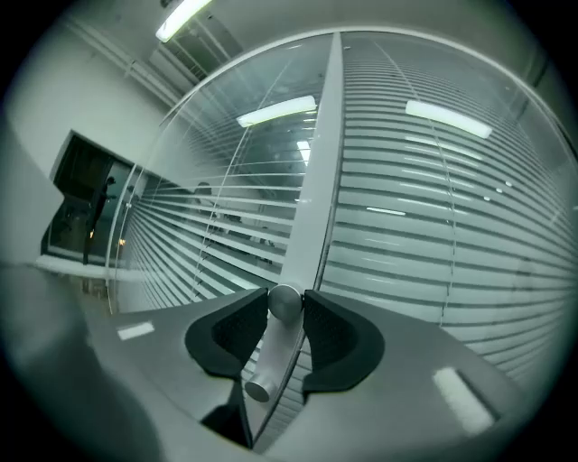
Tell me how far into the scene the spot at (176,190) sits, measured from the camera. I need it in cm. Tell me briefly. About 30.0 cm.
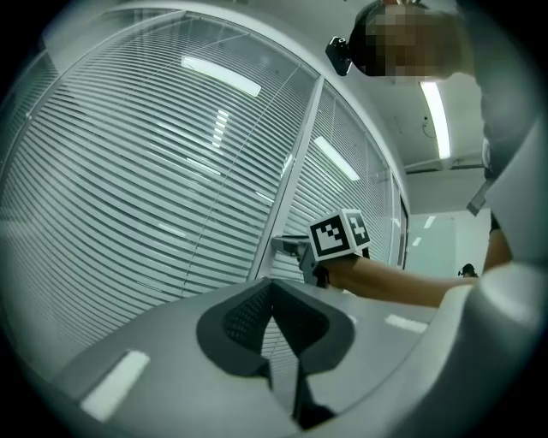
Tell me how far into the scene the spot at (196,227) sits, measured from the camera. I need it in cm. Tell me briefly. About 27.1 cm.
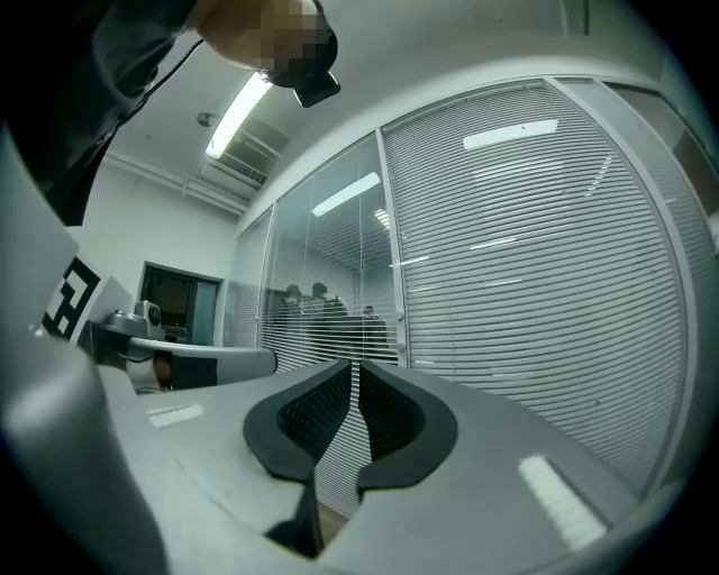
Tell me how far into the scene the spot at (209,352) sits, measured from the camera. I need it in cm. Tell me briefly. About 8.9 cm.
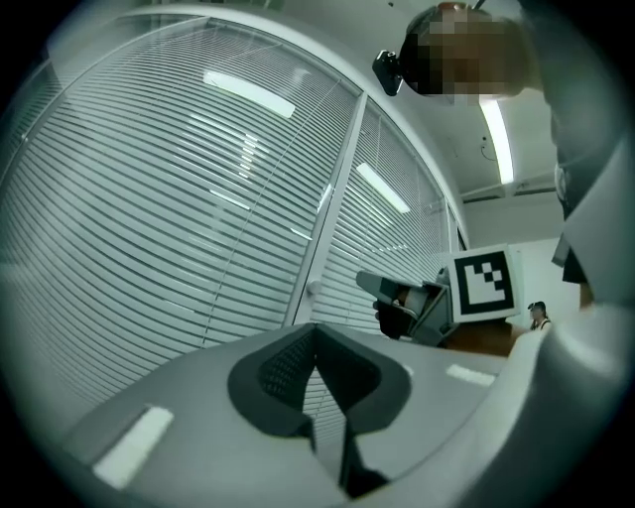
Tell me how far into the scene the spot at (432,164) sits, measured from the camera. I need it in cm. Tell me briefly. About 101.3 cm.
